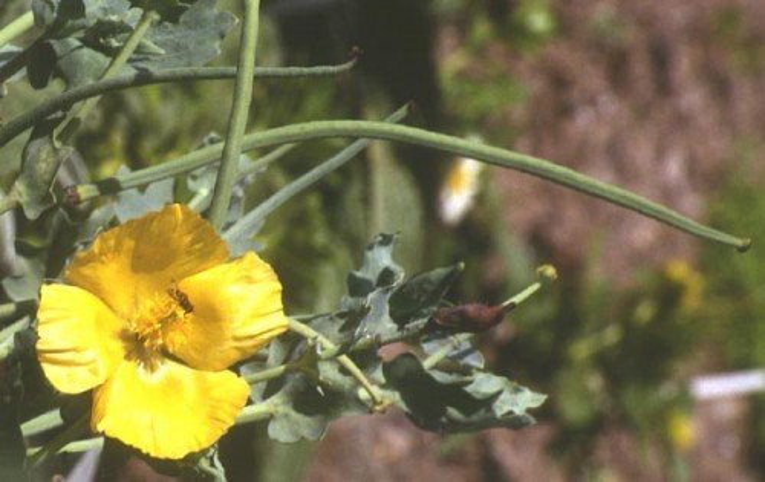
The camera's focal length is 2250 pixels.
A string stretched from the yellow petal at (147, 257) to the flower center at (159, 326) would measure 2.1 centimetres.
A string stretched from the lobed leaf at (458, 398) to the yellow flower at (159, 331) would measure 8.8 centimetres.
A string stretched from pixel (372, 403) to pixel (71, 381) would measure 8.8 centimetres.
